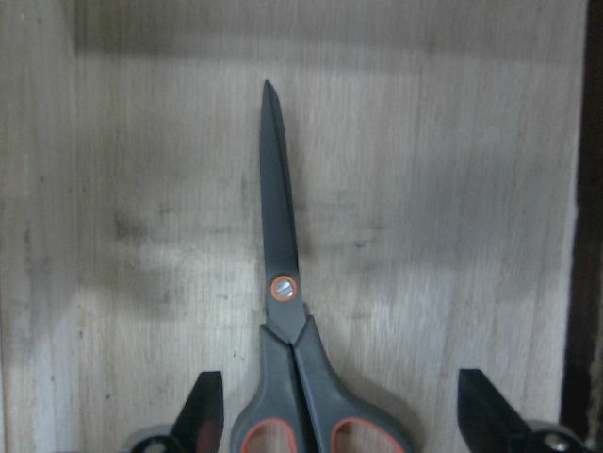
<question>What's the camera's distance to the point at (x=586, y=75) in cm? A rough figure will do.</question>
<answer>19</answer>
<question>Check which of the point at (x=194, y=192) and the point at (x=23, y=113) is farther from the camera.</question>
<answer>point at (x=194, y=192)</answer>
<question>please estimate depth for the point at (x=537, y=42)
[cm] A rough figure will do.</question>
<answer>19</answer>
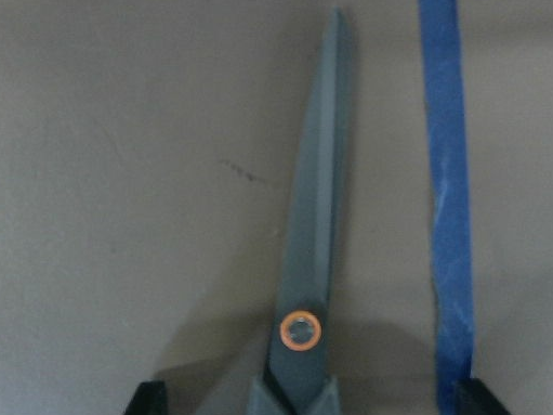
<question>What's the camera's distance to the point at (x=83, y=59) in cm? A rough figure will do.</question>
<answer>13</answer>
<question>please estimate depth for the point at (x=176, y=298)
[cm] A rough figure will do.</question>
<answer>14</answer>
